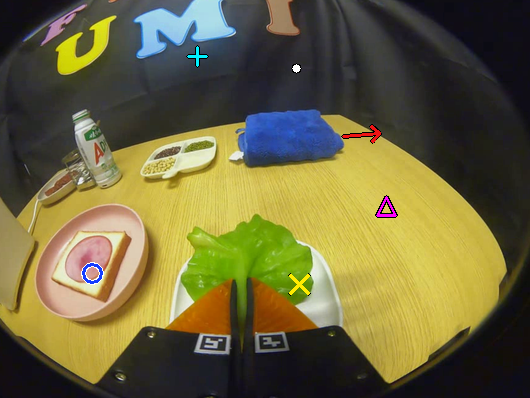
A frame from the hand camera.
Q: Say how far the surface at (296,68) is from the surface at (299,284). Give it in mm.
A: 793
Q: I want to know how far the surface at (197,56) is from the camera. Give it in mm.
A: 493
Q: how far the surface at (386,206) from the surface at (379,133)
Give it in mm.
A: 533
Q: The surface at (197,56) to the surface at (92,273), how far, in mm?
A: 751
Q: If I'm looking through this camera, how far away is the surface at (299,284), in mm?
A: 148
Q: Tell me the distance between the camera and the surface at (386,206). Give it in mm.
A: 244
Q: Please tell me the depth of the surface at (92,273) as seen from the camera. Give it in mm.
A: 148
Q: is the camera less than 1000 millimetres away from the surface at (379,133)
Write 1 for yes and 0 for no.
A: 1
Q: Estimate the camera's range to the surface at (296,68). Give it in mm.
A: 601
